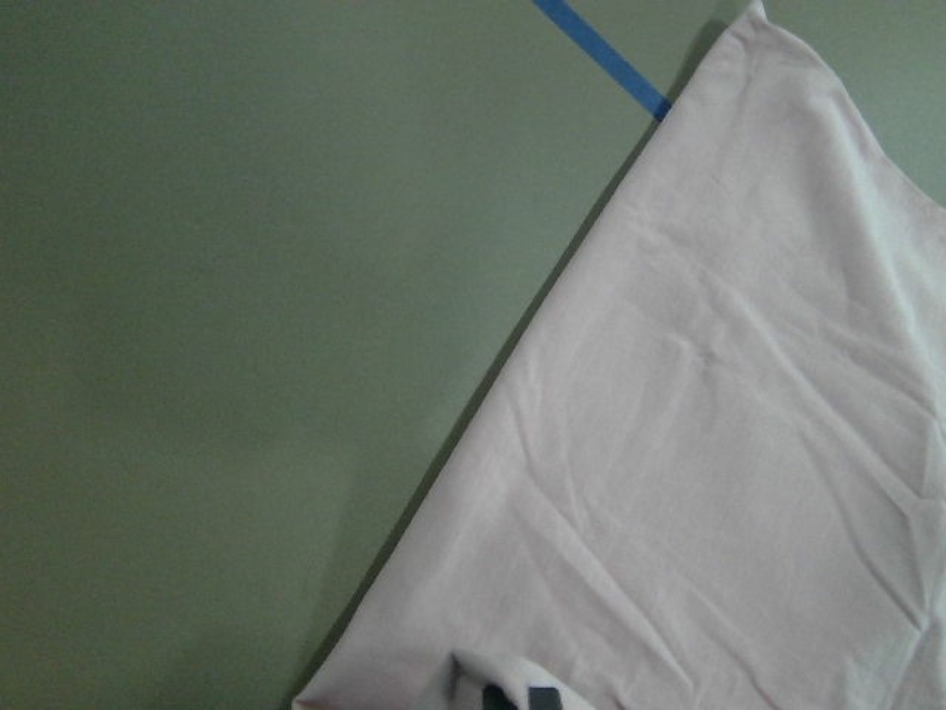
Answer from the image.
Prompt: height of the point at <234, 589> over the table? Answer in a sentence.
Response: It's 0.000 metres up.

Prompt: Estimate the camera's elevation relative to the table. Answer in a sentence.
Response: The camera is at 0.238 metres.

